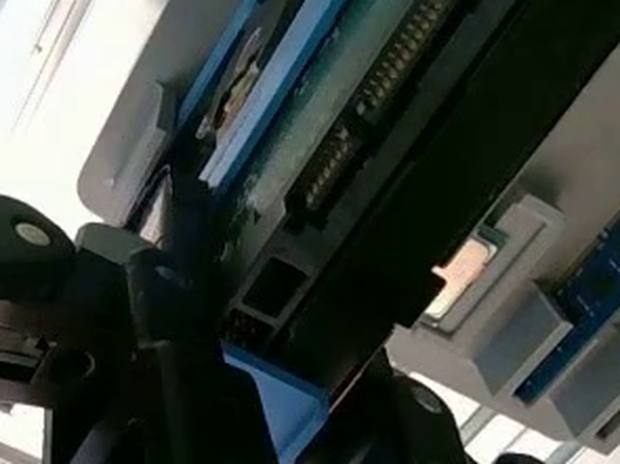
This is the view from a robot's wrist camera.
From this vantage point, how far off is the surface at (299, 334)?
11.8 cm
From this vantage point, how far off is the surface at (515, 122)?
10.7 cm
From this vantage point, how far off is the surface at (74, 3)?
24.1 cm
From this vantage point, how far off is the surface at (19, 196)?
26.4 cm
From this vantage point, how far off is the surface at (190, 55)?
24.7 cm
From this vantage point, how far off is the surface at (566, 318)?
27.4 cm
